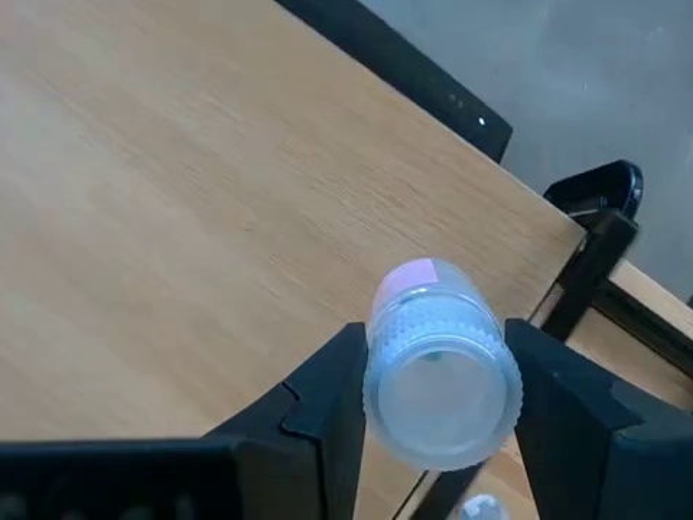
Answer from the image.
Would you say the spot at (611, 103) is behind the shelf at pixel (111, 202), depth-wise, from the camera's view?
yep
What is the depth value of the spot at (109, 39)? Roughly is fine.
~0.19m
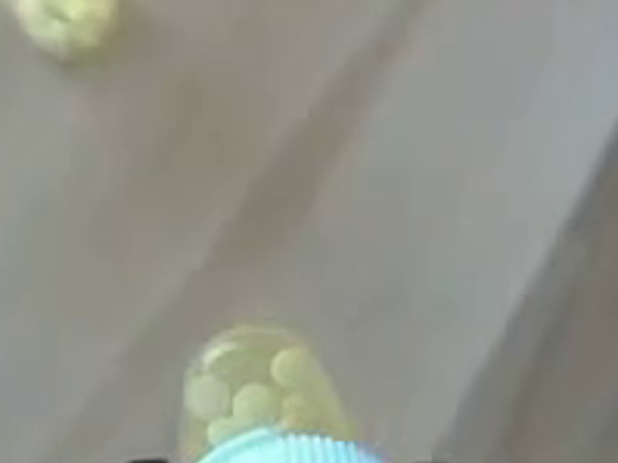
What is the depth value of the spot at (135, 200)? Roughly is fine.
~0.21m
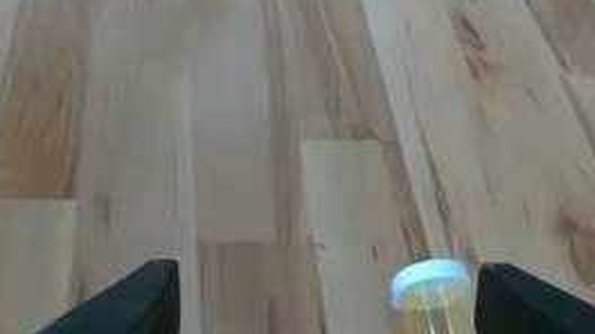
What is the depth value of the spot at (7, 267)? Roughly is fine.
~0.25m
